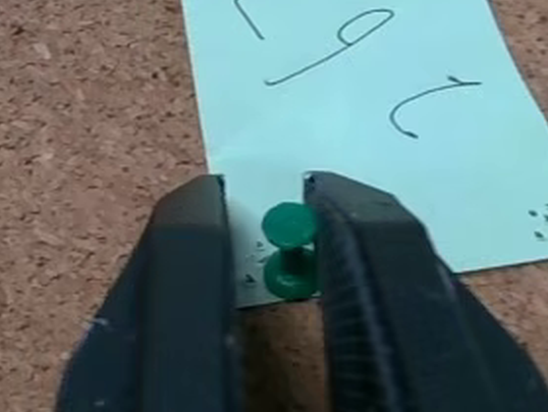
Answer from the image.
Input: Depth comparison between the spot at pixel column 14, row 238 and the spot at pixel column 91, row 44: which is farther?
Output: spot at pixel column 91, row 44
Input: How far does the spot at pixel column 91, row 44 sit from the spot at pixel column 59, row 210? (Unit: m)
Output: 0.034
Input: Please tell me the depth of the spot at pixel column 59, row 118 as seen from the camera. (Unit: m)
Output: 0.121
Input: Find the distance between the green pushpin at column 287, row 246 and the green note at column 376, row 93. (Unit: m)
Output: 0.037
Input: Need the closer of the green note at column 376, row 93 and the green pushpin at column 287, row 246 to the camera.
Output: green pushpin
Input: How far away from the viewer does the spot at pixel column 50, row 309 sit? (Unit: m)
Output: 0.103
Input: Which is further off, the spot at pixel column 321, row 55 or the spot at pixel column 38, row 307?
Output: spot at pixel column 321, row 55
